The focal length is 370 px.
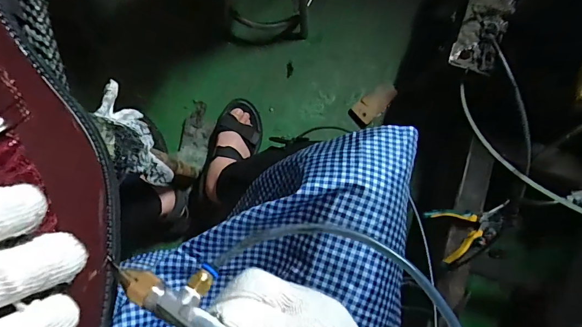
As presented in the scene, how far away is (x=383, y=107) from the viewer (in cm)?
91.0

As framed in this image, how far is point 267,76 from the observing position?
93.8 centimetres

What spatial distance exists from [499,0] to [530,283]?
682 millimetres

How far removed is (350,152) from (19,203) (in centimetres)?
35.2

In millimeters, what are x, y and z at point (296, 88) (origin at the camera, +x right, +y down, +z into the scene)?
(14, -189, 946)

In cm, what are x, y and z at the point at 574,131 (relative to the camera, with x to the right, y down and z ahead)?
(53.2, -6.0, 70.4)

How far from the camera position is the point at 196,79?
3.089ft

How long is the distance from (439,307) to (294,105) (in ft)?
2.549

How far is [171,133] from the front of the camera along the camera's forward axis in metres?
0.903

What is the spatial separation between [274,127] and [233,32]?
0.873ft

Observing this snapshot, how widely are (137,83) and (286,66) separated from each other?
0.369 metres

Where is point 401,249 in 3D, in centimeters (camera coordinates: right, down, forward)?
(12.9, 10.1, 43.6)

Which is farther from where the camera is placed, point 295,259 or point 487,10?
point 487,10

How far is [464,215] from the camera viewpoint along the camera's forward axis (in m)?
0.724

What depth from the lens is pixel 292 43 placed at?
37.43 inches

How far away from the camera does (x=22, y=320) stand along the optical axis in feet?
0.515

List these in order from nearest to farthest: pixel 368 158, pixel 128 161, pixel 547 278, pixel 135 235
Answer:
pixel 128 161 → pixel 368 158 → pixel 135 235 → pixel 547 278

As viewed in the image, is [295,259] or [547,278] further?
[547,278]

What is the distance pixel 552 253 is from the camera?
872mm

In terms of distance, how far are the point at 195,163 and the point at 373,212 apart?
0.567 m

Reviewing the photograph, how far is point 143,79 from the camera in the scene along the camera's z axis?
92.0cm

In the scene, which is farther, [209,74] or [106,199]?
[209,74]

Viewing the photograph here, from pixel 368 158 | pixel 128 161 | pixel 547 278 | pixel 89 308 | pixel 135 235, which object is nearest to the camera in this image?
pixel 89 308
